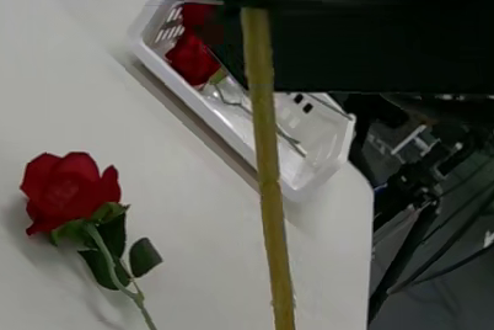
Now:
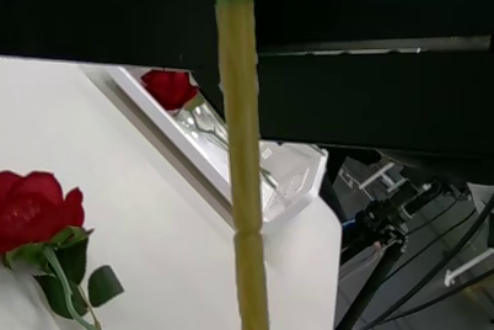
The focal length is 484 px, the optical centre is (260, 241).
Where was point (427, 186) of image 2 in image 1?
[459, 145]
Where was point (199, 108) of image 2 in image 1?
[224, 81]
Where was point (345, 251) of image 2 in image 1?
[379, 217]
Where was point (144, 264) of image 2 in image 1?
[180, 236]
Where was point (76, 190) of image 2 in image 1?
[111, 168]
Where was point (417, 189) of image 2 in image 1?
[449, 148]
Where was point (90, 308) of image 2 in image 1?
[132, 279]
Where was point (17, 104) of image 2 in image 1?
[50, 89]
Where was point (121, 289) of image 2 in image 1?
[159, 259]
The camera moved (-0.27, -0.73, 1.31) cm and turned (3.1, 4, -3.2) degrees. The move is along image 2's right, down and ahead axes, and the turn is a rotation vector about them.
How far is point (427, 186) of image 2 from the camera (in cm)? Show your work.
In image 1: (459, 145)
Lens distortion: small
With the camera's turn undone = (459, 145) rotated by (-3.1, -4, 3.2) degrees = (423, 184)
Parallax in x = 423 − 427 = -4 px, too small to triangulate
Depth ≈ 119.8 cm
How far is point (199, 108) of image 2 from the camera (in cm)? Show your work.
In image 1: (224, 81)
Lens distortion: small
With the camera's turn undone = (224, 81) rotated by (-3.1, -4, 3.2) degrees = (199, 106)
Parallax in y = 106 − 108 = -2 px, too small to triangulate
Depth ≈ 87.2 cm
